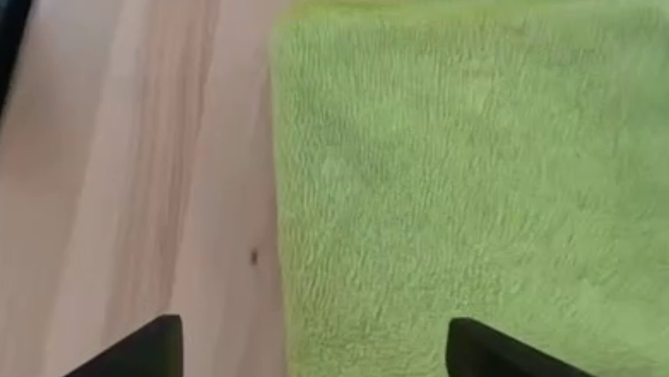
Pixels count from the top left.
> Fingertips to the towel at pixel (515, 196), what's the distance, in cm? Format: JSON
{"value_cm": 11.6}
